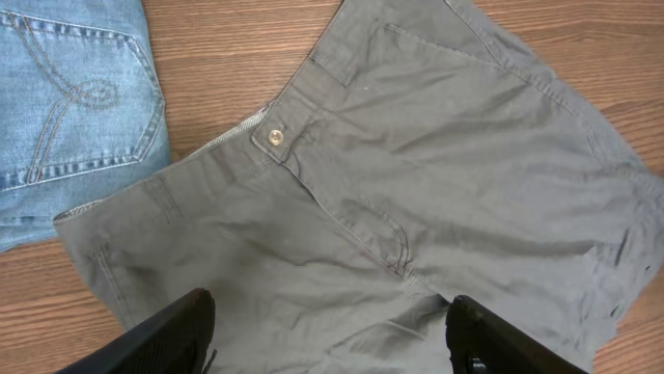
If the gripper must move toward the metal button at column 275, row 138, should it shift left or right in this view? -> left
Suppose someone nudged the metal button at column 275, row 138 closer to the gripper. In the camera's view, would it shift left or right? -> right
